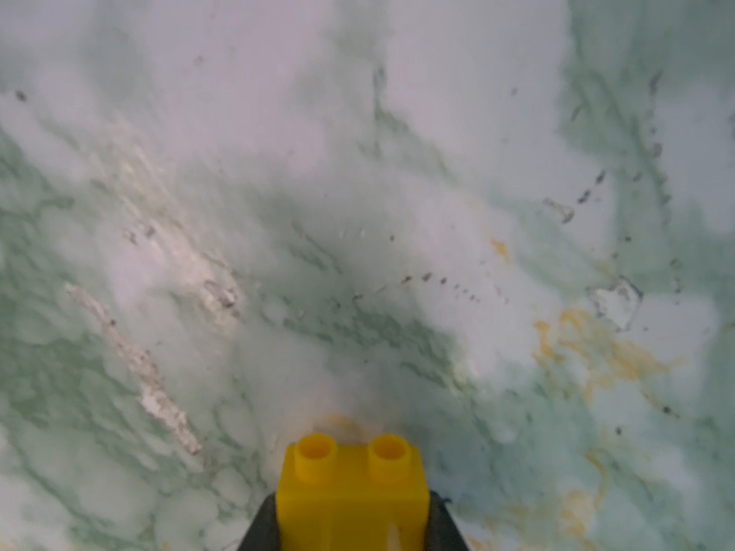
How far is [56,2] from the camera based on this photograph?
0.218 ft

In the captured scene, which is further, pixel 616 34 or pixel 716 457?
pixel 716 457

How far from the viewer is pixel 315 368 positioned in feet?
0.286

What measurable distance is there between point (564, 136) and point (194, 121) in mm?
70

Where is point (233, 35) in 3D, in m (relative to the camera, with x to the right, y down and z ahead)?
(-0.024, -0.040, 0.070)

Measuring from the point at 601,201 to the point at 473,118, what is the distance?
0.030 meters

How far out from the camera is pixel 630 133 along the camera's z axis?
0.258 feet

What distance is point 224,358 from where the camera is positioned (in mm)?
85

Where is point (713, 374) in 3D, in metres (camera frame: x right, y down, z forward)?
(0.079, 0.022, 0.094)

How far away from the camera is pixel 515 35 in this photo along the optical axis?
73 millimetres

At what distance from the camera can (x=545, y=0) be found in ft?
0.236

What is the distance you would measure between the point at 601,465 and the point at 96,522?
129 mm

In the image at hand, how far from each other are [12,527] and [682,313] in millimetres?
169

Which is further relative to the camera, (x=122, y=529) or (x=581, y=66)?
(x=122, y=529)

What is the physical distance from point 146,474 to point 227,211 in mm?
66

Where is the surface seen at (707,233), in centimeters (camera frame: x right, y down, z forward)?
(6.9, -0.8, 8.5)

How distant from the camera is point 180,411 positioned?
0.289 ft

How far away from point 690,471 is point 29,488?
0.166m

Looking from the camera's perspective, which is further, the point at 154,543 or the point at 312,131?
the point at 154,543

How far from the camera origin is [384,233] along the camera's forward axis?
8.0cm

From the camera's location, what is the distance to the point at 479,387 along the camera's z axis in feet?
0.299
